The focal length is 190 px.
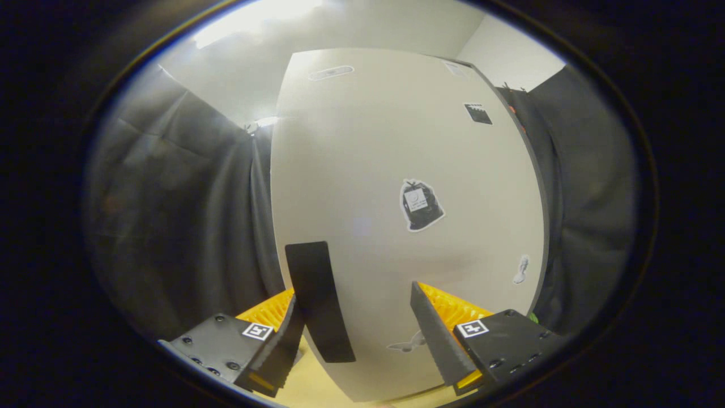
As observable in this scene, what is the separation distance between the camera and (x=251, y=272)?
67.5 cm

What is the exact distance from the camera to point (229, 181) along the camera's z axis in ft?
2.24

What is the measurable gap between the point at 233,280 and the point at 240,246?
185 millimetres

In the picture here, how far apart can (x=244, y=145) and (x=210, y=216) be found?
1.757ft

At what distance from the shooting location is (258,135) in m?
0.96

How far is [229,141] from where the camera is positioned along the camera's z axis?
688mm

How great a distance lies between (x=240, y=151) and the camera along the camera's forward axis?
0.79 metres

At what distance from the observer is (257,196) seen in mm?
809

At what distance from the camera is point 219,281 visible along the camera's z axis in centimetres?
50.6

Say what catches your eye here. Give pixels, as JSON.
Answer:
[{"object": "black bag-shaped sticker", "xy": [421, 205]}, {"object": "flat black handle", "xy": [318, 300]}]

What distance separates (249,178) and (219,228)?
0.37m

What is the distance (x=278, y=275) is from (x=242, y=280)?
0.567 ft

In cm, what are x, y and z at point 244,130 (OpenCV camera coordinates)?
(-73.7, -55.4, 83.0)

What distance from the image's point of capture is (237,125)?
742 millimetres

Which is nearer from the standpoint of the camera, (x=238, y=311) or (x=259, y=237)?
(x=238, y=311)

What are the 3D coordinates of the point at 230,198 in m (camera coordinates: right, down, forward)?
(-0.626, -0.070, 0.678)
